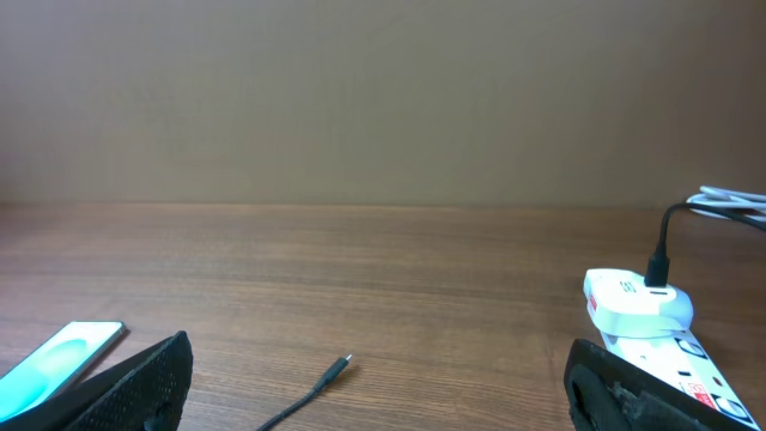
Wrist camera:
What's the left-right separation from the fingertips to the phone @ x=52, y=369? Measure in m.
0.298 left
The phone @ x=52, y=369 — how far ahead of the fingertips along the approach axis? Measure in m. Just the number.
0.185
